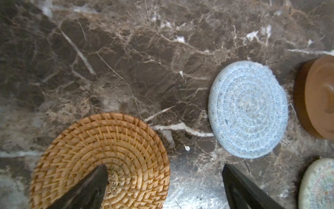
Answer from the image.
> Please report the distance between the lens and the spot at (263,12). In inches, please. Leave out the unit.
6.0
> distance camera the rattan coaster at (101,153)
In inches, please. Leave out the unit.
3.8
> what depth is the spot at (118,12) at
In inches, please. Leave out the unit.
4.3
